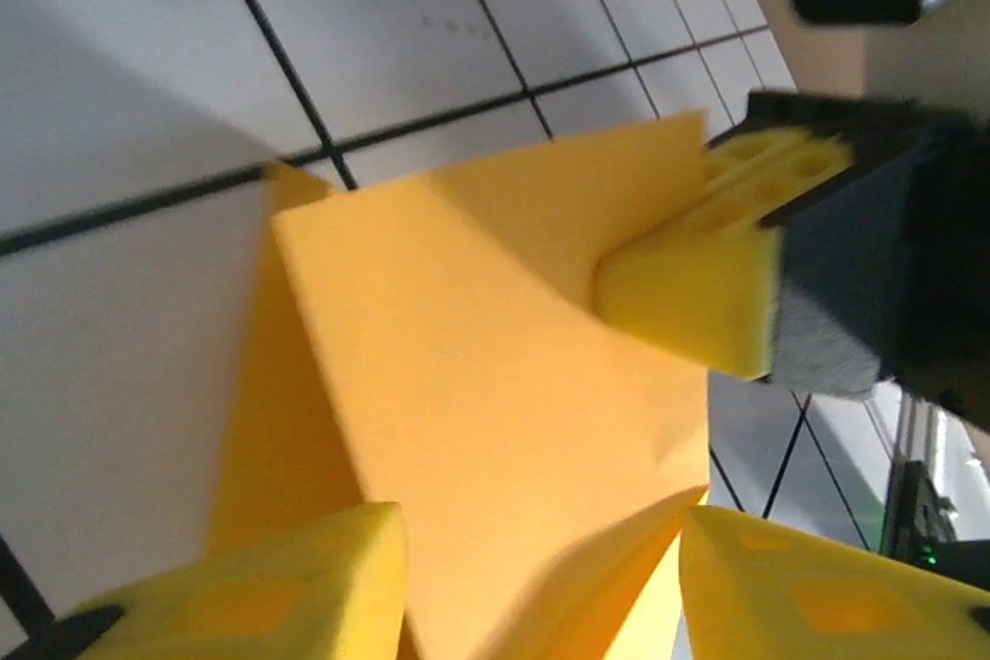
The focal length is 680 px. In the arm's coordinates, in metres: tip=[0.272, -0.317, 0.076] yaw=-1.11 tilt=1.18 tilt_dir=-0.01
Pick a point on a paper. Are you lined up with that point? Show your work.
Paper: at (482, 376)
Going straight down, the gripper lands at: (413, 557)
Gap right in the picture ≈ 0.003 m
Gap up in the picture ≈ 0.031 m
Picture right, in the arm's axes = (cos(yaw), sin(yaw)) = (cos(-1.11), sin(-1.11)) = (0.445, -0.896)
Picture up, in the arm's axes = (-sin(yaw), cos(yaw)) = (0.896, 0.445)
Move = gap right × picture right + gap up × picture up = 0.003 × (0.445, -0.896) + 0.031 × (0.896, 0.445) = (0.029, 0.011) m
New position = tip + move = (0.272, -0.317) + (0.029, 0.011) = (0.301, -0.306) m
Distance to move = √(0.029² + 0.011²) = 0.031 m
Lined up (within 0.02 m)? 0.031 ≥ 0.02, so no
